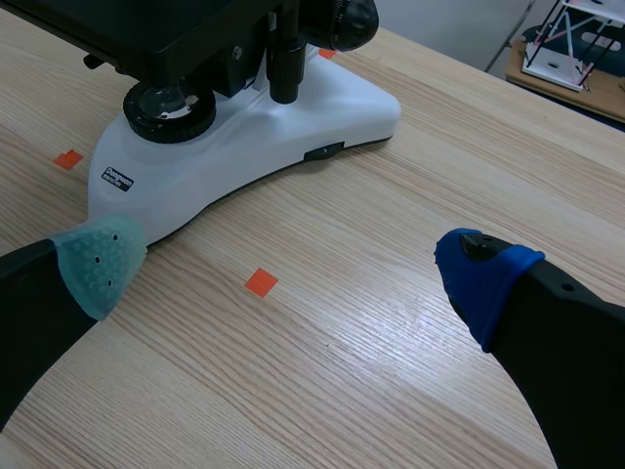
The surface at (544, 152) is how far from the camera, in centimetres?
42.0
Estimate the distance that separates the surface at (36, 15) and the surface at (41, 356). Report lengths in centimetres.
17.1
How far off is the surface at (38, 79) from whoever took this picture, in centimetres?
39.0
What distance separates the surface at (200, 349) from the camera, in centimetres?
27.3
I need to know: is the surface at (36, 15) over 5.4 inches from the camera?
yes
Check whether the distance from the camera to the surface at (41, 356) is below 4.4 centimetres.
no
